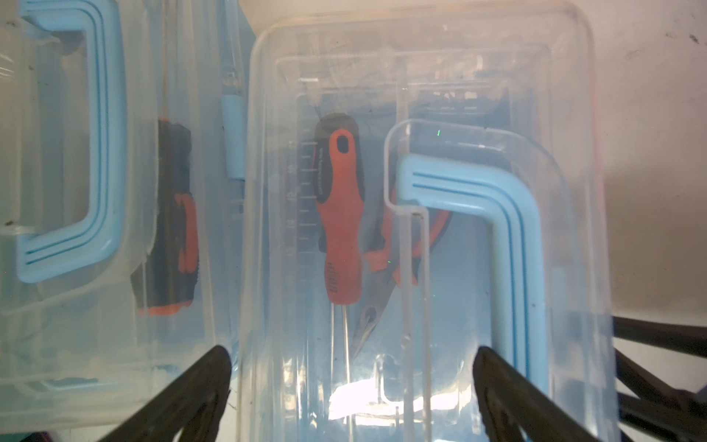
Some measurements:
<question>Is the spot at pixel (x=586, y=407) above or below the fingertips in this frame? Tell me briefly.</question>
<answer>In the frame, the spot at pixel (x=586, y=407) is below the fingertips.</answer>
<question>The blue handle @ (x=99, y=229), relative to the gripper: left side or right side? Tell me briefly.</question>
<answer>Easy: left.</answer>
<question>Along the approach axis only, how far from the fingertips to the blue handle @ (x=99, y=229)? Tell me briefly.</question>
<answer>3.0 cm or so.</answer>
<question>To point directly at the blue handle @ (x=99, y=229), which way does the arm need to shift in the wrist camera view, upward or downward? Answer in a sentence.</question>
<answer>The gripper should go up.</answer>
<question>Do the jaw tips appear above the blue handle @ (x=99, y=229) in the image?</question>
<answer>No.</answer>
